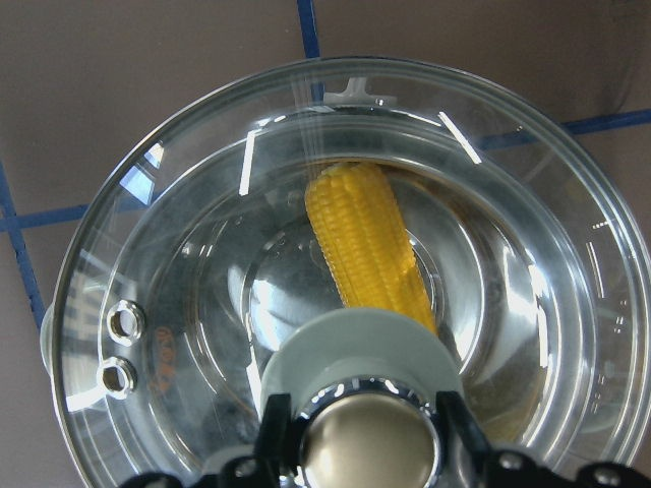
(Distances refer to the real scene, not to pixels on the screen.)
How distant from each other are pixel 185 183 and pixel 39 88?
19.1cm

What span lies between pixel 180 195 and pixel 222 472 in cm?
13.9

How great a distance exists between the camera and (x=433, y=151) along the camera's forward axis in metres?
0.224

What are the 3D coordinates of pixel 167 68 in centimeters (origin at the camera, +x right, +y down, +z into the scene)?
(-11.2, -11.8, 32.1)

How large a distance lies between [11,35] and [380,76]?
0.895 ft

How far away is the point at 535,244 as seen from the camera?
226 mm

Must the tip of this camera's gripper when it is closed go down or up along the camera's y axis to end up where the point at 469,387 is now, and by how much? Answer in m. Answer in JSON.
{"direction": "down", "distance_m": 0.028}

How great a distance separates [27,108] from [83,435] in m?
0.241

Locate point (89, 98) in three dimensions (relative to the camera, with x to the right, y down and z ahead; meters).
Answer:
(-0.169, -0.099, 0.325)

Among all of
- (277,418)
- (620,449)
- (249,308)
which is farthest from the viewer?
(249,308)

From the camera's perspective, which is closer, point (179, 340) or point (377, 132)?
point (377, 132)

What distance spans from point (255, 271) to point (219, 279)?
2.4 cm

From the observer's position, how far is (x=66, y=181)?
0.338 m

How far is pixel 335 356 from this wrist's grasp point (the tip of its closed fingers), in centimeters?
2.3

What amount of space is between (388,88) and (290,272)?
13.4 cm

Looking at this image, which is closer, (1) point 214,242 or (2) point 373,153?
(2) point 373,153

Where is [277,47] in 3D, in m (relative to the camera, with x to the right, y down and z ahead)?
(-0.037, -0.131, 0.318)

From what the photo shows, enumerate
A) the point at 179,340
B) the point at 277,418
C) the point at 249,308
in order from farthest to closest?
the point at 249,308 → the point at 179,340 → the point at 277,418

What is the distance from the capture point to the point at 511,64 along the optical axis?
0.320 metres

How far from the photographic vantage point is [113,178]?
193 mm

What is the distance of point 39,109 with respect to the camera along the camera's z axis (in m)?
0.327

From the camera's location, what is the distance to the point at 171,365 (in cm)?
24.7

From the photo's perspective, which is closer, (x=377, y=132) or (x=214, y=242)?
(x=377, y=132)

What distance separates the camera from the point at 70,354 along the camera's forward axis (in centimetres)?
20.0

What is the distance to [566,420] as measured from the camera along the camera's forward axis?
221mm

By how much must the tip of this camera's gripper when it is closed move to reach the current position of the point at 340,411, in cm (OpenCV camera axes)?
(-0.8, -1.1, -2.4)

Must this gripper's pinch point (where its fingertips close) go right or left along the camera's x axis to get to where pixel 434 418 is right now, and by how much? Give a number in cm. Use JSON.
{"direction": "right", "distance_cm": 2.0}
